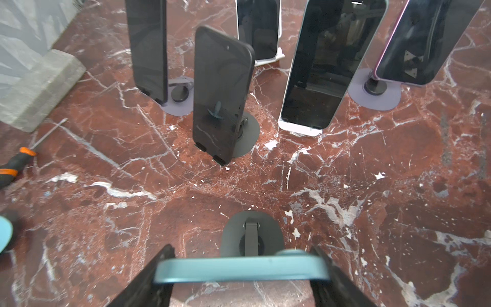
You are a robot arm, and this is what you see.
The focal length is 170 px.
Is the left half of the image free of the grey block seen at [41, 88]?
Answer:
No.
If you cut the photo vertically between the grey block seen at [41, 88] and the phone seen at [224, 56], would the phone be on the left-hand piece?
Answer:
No.
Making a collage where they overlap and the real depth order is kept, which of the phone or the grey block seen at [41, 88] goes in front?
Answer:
The phone.
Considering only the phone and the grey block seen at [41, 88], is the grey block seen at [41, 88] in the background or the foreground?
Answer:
The background.
